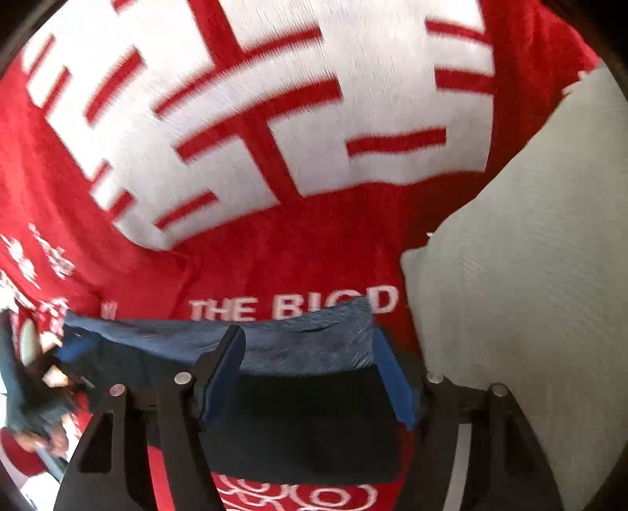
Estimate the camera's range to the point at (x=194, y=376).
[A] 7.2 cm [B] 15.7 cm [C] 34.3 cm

A

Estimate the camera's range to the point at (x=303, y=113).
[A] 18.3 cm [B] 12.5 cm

B

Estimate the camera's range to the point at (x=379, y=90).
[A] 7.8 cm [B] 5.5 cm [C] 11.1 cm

C

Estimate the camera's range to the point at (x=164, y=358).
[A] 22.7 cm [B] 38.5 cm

A

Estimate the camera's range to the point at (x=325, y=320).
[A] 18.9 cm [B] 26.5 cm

A

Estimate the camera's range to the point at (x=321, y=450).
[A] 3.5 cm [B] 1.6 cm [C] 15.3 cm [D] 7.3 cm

C

